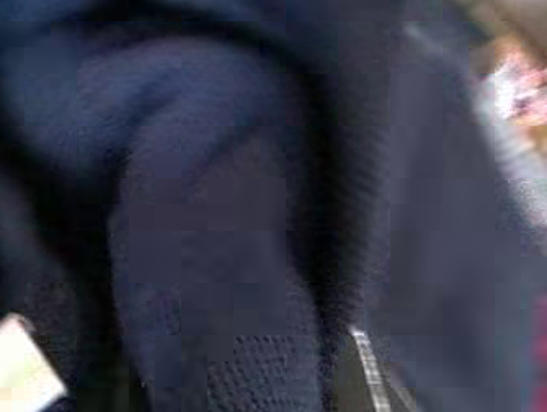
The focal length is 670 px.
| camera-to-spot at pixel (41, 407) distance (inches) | 2.7 |
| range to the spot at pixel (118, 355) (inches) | 3.0 |
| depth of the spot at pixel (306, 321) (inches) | 2.8 |
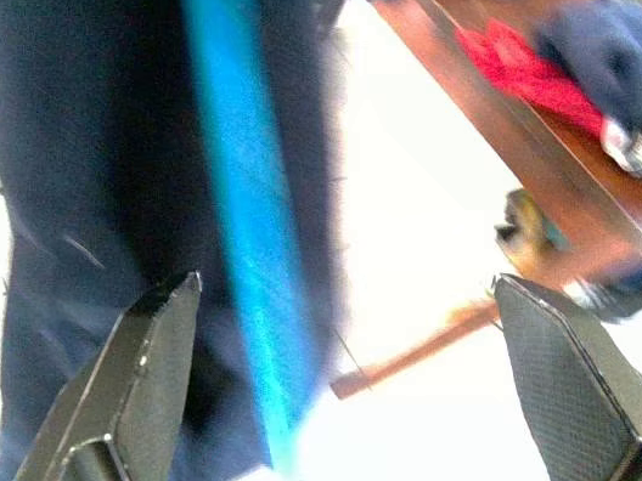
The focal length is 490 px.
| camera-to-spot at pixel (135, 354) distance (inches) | 3.0 |
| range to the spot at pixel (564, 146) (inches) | 18.6 |
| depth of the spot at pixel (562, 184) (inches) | 19.4 |
